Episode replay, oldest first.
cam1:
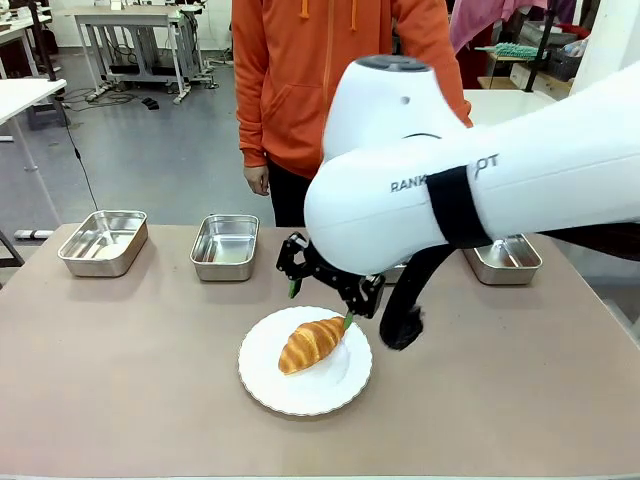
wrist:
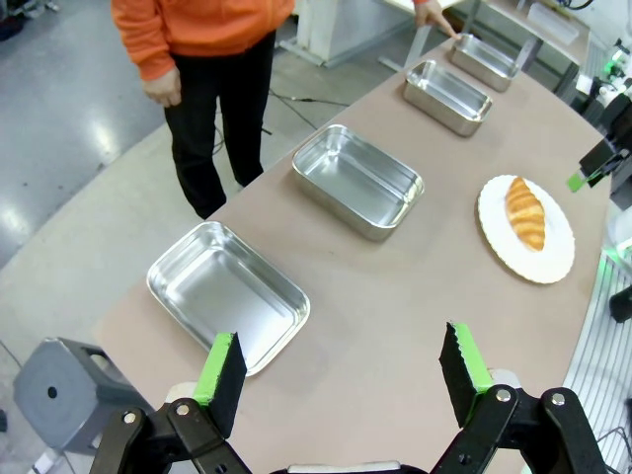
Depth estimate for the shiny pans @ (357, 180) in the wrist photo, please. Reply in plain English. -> The depth is 581 millimetres.
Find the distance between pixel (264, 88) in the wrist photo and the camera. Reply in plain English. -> 1059 millimetres, roughly.
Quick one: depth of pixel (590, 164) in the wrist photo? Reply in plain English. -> I'd say 387 millimetres.
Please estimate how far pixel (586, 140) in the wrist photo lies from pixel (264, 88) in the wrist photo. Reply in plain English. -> Just about 982 millimetres.
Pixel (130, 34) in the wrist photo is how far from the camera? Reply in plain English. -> About 561 millimetres from the camera.
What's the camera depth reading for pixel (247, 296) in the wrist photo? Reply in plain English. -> I'd estimate 469 millimetres.
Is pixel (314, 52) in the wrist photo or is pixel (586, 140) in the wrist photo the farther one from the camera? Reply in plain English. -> Pixel (314, 52) in the wrist photo is more distant.
